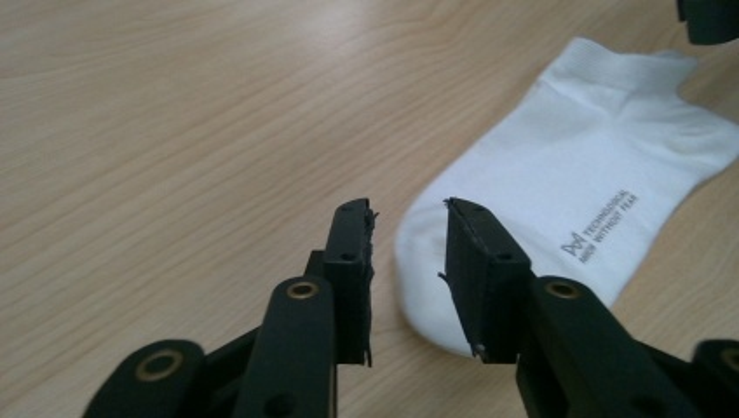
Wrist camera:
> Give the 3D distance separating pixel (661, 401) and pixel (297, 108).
18.3 cm
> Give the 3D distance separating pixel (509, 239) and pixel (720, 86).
21.1 cm
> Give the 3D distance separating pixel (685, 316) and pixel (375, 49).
19.3 cm
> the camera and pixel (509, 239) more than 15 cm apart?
no
